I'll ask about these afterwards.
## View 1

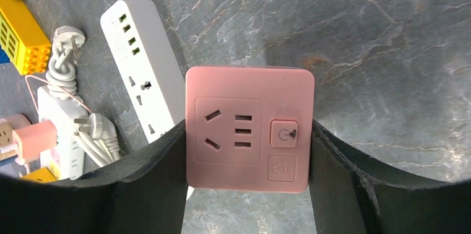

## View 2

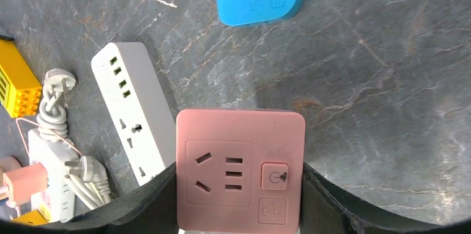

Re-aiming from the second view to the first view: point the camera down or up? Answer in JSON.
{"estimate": "down"}

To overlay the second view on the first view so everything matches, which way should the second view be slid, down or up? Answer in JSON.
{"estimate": "up"}

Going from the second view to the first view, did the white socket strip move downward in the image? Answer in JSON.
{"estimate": "no"}

